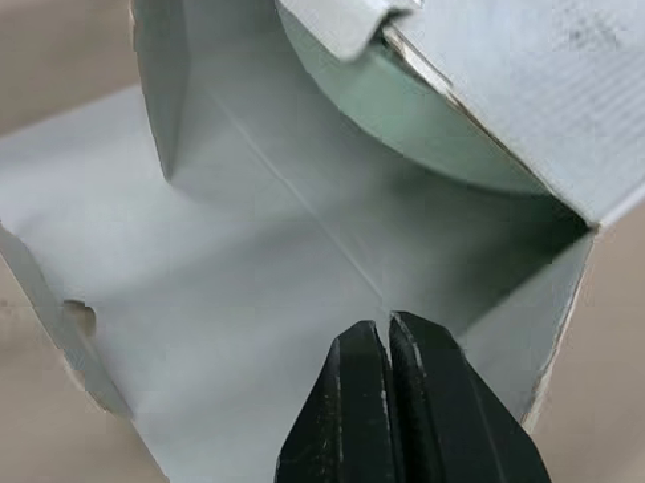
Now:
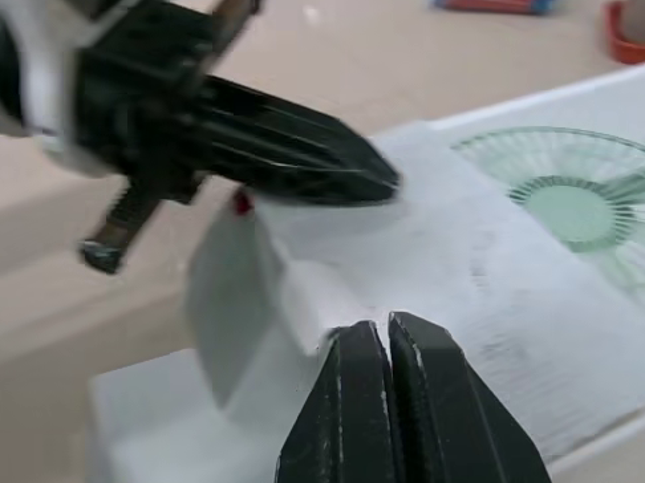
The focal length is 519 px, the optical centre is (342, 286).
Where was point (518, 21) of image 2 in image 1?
out of view
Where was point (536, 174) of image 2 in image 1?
out of view
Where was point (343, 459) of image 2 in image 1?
on the gripper
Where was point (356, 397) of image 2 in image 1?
on the gripper
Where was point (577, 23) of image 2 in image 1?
out of view
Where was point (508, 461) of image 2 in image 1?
on the gripper
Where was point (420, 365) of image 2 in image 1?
on the gripper
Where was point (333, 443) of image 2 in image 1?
on the gripper
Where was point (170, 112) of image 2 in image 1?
out of view
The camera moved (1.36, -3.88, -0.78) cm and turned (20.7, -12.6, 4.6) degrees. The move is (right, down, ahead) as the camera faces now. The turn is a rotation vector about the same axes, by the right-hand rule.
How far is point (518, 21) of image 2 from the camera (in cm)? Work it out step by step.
Same point in image 1: out of view, so can't triangulate
Depth ≈ 47.0 cm
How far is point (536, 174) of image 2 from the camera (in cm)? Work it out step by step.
Same point in image 1: out of view, so can't triangulate
Depth ≈ 17.1 cm
